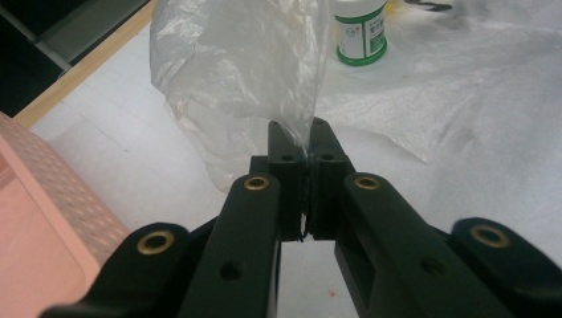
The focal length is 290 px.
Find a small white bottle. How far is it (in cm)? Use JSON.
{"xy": [359, 33], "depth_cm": 20.1}
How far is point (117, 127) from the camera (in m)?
0.270
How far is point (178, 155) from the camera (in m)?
0.229
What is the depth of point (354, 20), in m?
0.193
